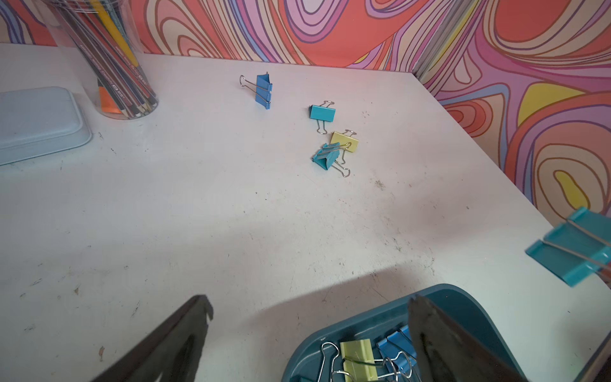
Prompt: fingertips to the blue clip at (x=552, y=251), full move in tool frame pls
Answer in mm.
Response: 198 mm to the right, 32 mm down, 68 mm forward

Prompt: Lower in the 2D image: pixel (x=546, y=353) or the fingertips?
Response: Pixel (x=546, y=353)

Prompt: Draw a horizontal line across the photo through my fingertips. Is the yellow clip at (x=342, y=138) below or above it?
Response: Above

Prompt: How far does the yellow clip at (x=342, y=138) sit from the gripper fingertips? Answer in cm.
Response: Around 34.8 cm

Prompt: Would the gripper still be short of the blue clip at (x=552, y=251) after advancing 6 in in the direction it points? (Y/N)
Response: N

